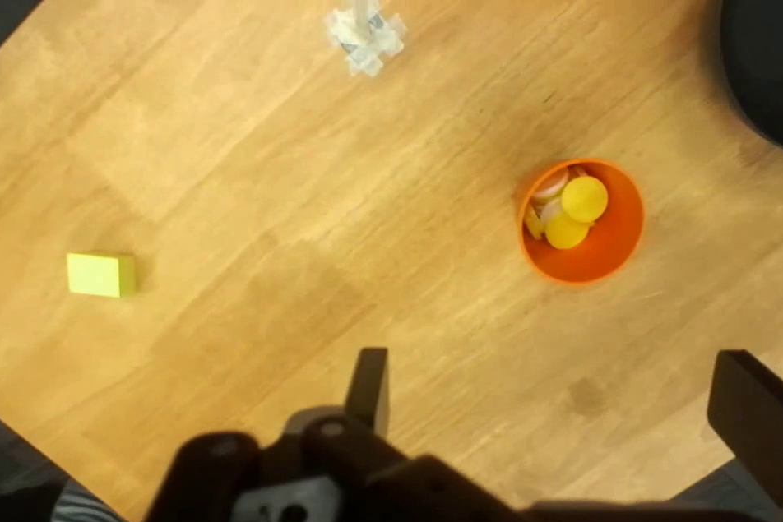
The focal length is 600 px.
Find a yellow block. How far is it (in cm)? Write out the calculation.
Location: (100, 274)
Endpoints: (101, 254), (101, 295)
Span in pixels = 295 - 254 = 41 px
Physical span ≈ 2.9 cm
Depth = focal length × physical span / span in pixels = 600 × 2.9 / 41 = 42.4 cm
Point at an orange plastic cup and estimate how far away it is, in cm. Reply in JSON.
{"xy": [580, 265], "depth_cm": 39.7}
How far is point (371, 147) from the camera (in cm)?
42.5
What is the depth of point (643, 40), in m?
0.41
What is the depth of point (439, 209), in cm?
44.2
